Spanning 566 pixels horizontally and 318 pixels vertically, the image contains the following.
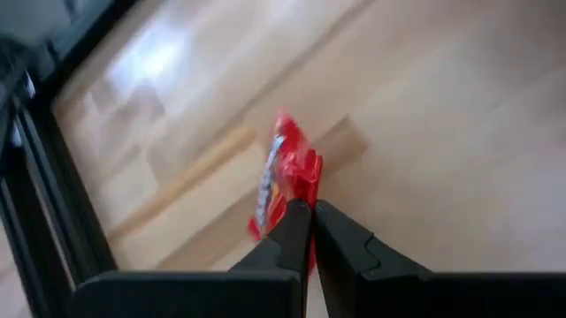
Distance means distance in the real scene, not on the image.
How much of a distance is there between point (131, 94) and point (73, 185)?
0.292ft

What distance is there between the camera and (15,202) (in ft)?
0.787

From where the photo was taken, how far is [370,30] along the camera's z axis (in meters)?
0.162

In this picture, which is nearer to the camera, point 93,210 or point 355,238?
point 355,238

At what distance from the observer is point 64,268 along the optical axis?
222 millimetres

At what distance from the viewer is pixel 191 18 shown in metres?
0.210

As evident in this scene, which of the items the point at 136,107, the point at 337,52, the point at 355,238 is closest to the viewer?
the point at 355,238

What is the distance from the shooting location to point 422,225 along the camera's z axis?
146 millimetres

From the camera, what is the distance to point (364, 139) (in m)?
0.159

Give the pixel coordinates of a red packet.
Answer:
(285, 180)

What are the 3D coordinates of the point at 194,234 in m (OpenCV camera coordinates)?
(-0.062, 0.050, 0.194)

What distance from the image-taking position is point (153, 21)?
0.223m

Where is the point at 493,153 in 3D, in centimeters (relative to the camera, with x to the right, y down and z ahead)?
(10.0, -0.4, 13.7)

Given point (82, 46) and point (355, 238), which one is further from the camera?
point (82, 46)

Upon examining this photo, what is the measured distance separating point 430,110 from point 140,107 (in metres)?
0.202

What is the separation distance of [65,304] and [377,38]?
0.945ft

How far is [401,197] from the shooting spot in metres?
0.150

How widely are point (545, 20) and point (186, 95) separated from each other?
0.681 feet
